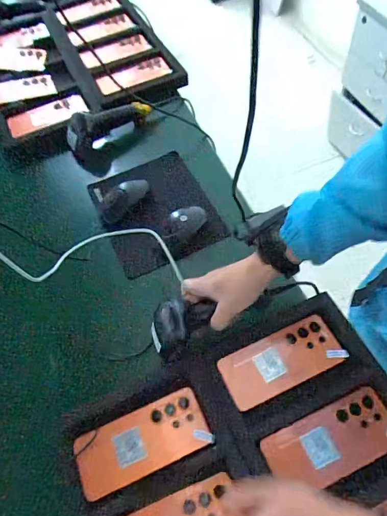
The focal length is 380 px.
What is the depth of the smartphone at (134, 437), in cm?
49.4
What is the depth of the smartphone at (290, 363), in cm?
53.9
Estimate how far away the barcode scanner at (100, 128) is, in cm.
80.9
